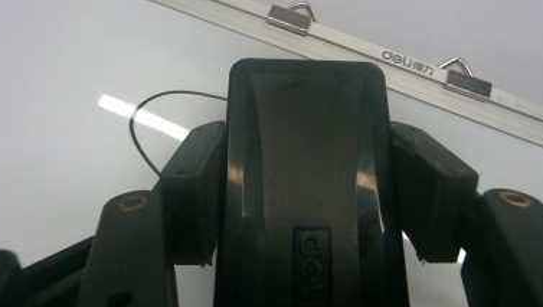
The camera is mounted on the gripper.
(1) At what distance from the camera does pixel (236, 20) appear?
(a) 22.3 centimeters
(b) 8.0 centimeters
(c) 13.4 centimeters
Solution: c
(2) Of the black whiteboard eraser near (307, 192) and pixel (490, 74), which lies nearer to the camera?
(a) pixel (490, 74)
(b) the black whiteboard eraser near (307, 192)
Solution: b
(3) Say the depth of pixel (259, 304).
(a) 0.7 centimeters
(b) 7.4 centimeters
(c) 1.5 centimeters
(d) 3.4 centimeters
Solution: b
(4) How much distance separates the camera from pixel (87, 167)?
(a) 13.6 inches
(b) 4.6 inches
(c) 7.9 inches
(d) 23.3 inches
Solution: b
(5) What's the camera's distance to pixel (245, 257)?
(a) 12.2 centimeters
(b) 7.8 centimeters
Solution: b
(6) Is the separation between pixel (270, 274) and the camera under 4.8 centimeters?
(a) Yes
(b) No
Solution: b
